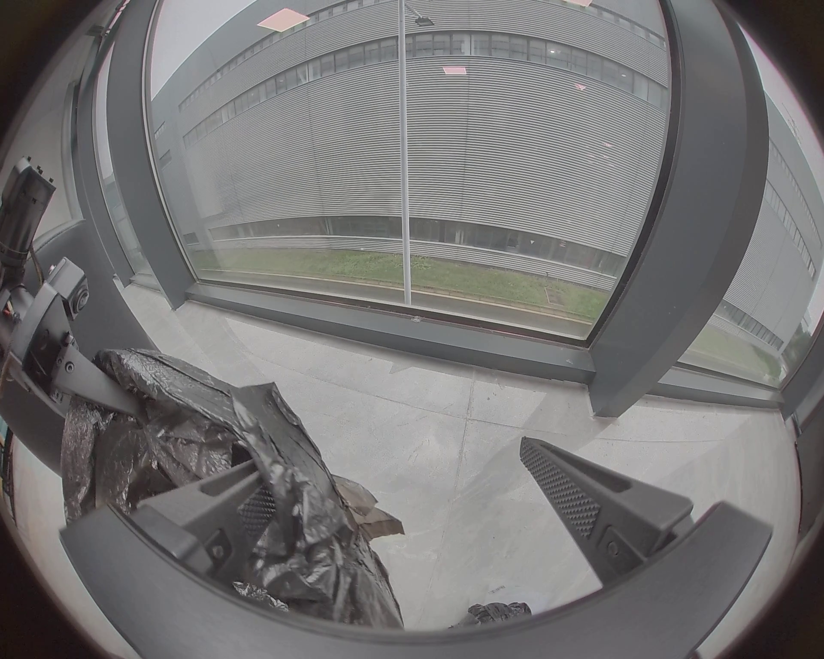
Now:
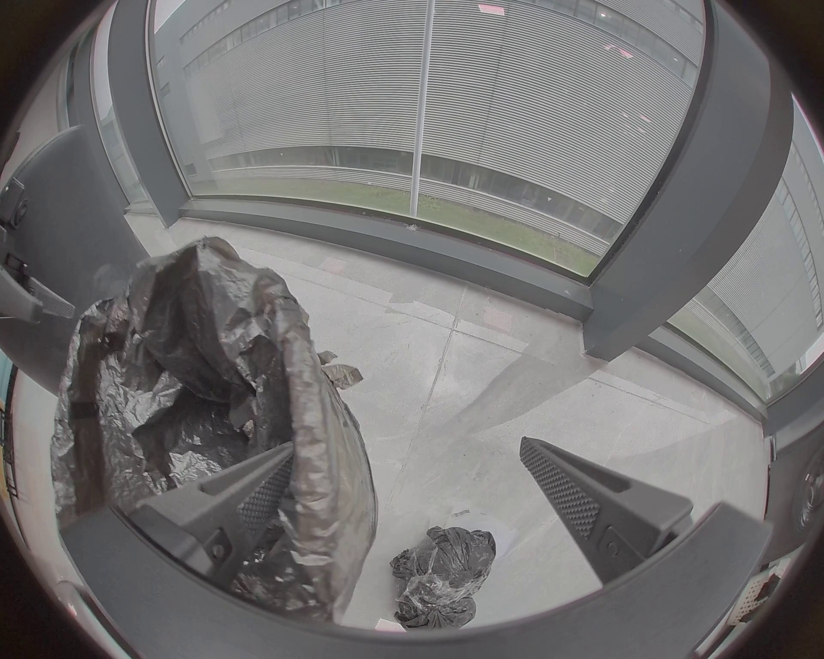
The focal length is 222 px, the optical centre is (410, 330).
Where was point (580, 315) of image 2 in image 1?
[584, 379]
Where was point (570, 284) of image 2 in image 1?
[570, 350]
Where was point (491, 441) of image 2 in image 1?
[517, 520]
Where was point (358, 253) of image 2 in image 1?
[367, 347]
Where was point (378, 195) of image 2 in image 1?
[380, 288]
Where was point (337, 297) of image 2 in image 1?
[352, 396]
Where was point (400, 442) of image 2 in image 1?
[433, 535]
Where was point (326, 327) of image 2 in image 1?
[347, 429]
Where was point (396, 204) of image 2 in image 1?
[398, 295]
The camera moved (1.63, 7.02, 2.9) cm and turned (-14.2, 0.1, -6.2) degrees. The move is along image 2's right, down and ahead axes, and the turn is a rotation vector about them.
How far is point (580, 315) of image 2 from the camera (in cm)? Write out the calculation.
Same point in image 1: (584, 379)
Lens distortion: too large to triangulate
Depth ≈ 37.4 cm
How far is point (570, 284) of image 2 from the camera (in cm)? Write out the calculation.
Same point in image 1: (570, 350)
Lens distortion: too large to triangulate
Depth ≈ 38.3 cm
